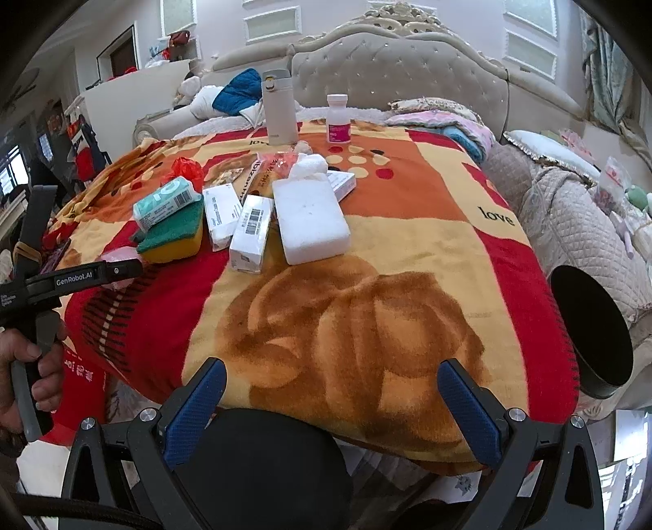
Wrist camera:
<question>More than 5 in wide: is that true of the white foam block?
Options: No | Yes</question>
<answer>No</answer>
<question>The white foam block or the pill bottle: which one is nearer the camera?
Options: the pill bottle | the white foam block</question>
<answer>the white foam block</answer>
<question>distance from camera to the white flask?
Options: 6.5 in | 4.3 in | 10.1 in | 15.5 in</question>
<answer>15.5 in</answer>
